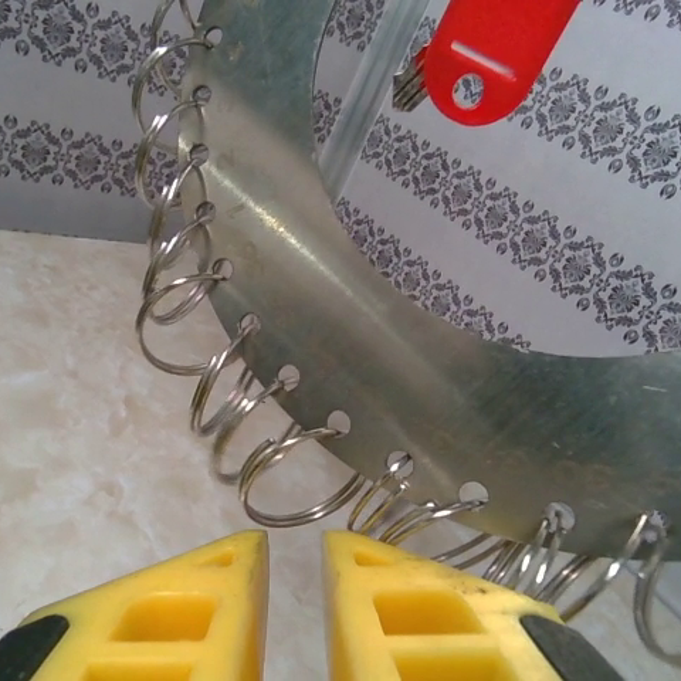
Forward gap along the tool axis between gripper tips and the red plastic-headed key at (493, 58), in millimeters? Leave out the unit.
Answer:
50
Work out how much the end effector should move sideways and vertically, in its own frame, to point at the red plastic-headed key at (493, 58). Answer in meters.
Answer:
right: 0.037; up: 0.076
